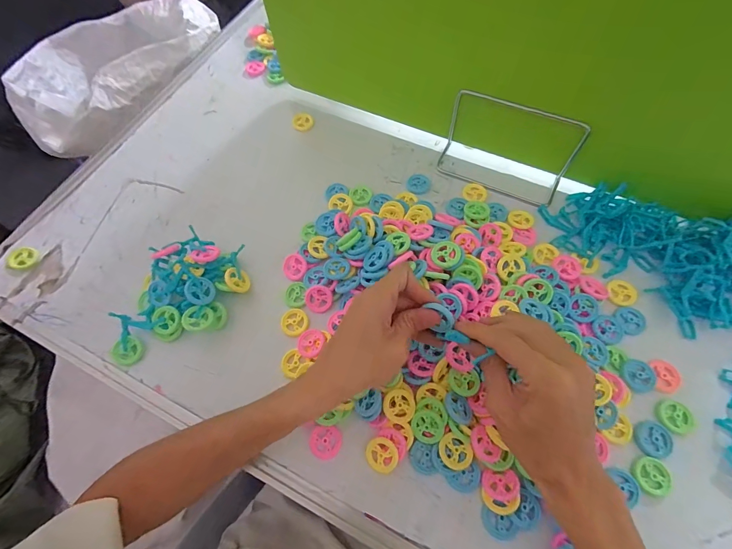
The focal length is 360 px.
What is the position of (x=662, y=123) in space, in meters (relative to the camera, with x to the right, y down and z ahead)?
(0.327, -0.166, 0.392)

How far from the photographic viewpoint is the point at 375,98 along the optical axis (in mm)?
564

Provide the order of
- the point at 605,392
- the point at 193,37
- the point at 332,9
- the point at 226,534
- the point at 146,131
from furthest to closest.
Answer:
the point at 193,37, the point at 146,131, the point at 332,9, the point at 226,534, the point at 605,392

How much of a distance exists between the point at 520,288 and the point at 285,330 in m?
0.25

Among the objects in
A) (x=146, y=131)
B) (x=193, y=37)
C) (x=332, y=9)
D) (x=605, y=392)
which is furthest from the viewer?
(x=193, y=37)

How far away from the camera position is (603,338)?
35.4cm

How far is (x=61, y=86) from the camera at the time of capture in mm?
675

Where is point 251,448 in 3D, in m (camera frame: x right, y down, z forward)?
(-0.091, 0.138, 0.280)

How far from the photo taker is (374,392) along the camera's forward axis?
33.0cm

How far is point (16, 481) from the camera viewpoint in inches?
25.23

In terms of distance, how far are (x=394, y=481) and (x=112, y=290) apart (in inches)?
15.21

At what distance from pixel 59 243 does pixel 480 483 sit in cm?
55.3

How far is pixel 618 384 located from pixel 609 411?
0.083ft

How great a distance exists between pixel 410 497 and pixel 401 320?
0.16m

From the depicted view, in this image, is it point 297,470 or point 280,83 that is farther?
point 280,83

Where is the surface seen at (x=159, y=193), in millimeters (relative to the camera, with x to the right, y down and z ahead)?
(-278, -109, 479)

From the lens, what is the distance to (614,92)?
0.42 metres

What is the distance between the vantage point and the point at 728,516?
0.29 meters

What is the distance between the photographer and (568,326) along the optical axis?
1.145 feet

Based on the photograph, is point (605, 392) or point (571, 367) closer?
point (571, 367)

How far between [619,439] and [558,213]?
0.802ft

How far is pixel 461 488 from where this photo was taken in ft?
1.02
